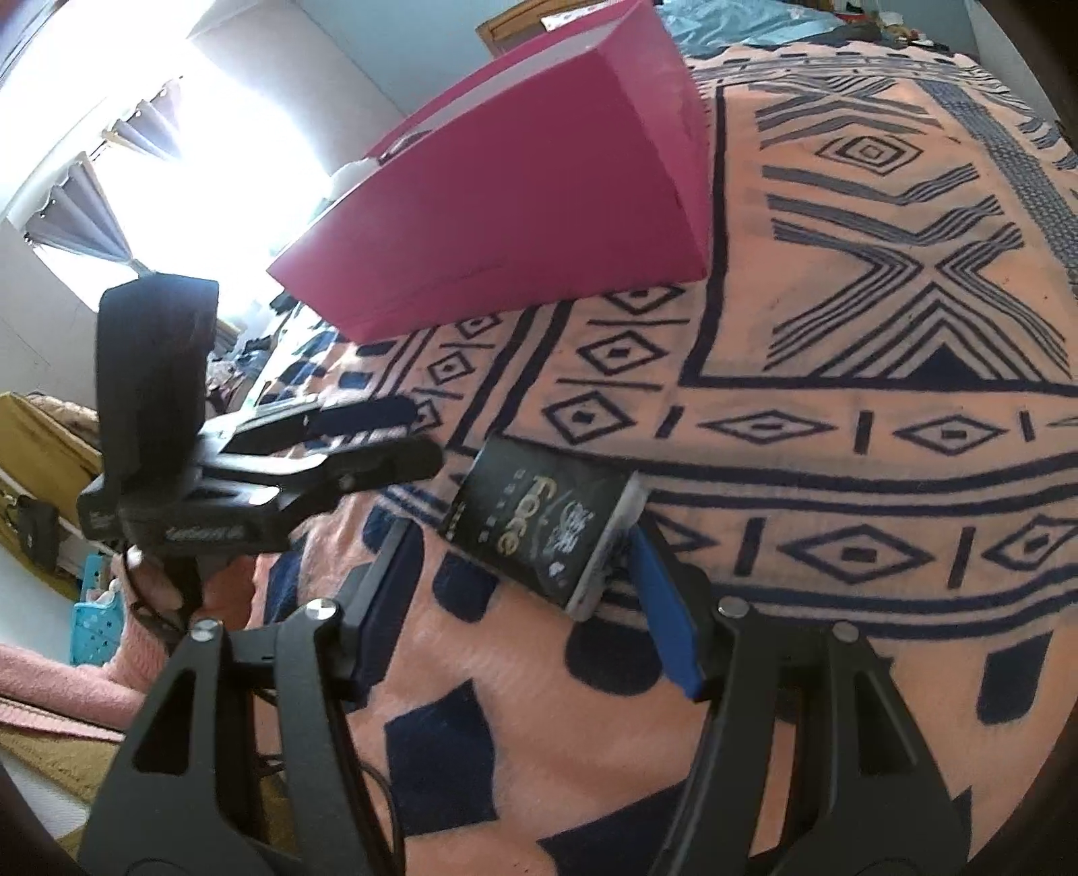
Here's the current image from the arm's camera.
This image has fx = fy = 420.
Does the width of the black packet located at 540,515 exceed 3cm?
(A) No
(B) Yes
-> B
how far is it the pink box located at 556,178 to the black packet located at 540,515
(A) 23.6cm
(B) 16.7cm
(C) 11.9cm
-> C
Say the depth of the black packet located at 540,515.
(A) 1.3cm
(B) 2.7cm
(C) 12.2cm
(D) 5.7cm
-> C
